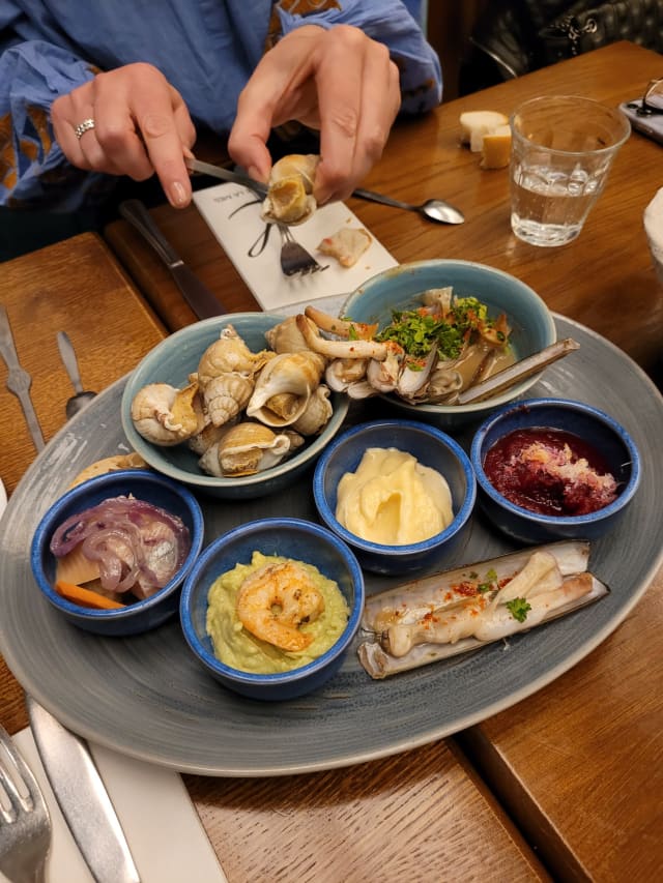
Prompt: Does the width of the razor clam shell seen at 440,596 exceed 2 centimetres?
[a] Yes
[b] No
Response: [a]

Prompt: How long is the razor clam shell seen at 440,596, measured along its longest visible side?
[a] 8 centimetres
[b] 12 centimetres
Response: [b]

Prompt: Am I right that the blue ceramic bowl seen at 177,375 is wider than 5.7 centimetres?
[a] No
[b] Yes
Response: [b]

